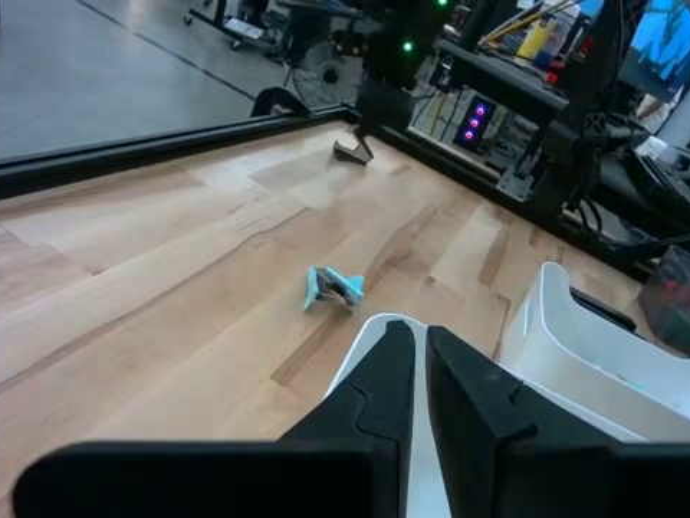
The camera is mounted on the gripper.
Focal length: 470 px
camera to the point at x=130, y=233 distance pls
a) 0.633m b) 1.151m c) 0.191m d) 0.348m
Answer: d
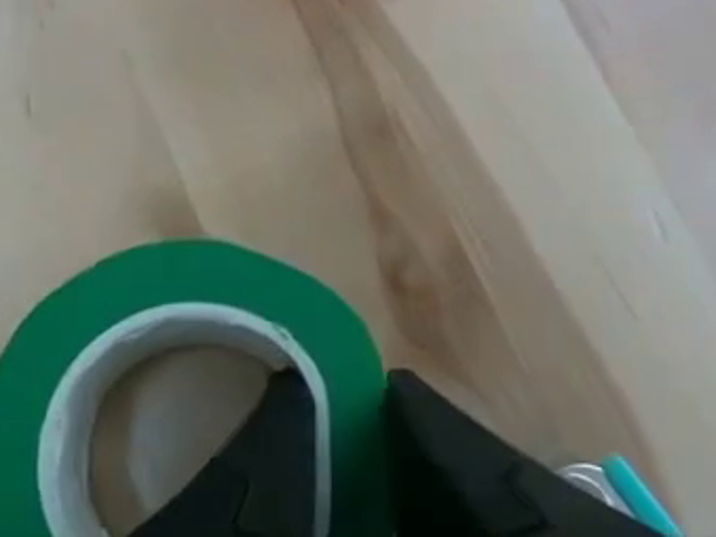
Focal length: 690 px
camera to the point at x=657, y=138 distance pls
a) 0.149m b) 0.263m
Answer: a
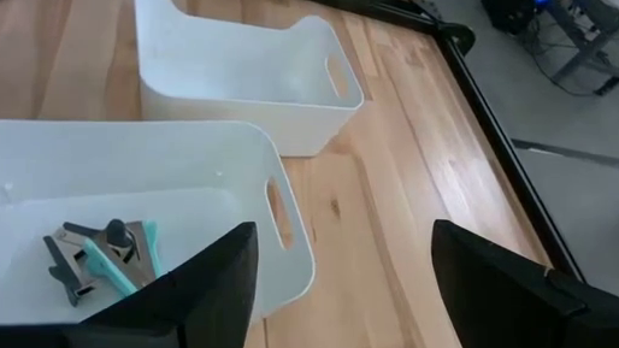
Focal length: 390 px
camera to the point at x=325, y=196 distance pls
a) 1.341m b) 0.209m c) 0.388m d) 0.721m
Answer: c
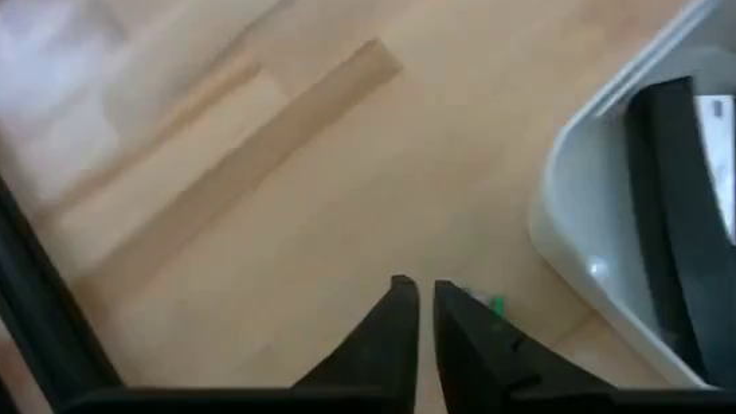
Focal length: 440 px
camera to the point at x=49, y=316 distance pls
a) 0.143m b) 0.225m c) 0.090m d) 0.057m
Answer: b
